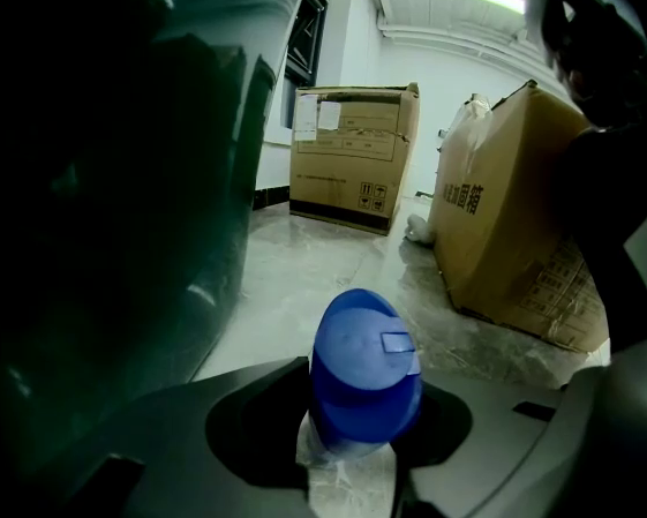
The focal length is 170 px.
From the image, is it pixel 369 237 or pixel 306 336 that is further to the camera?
pixel 369 237

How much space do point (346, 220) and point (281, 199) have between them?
52.8cm

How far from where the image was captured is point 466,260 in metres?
0.296

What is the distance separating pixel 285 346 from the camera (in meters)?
0.230

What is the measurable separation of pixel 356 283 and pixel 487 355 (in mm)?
297

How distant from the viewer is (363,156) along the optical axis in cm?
57.4

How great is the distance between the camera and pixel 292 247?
0.518 m

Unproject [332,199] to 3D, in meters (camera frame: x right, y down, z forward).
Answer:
(0.036, -0.249, 0.704)

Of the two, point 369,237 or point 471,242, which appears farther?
point 369,237

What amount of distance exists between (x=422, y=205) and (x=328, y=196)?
4.833ft

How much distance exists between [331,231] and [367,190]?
206 mm

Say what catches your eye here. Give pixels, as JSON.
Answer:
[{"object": "box", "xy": [519, 240]}, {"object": "blue cap", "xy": [361, 344]}]

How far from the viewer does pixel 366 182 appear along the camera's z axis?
2.020ft

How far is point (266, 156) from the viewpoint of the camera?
2.704 ft

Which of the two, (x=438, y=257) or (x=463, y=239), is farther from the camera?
(x=438, y=257)

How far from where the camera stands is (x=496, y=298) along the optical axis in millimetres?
250

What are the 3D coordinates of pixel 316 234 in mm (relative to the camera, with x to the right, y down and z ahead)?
(-25, -87, 620)

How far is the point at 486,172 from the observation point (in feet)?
0.820
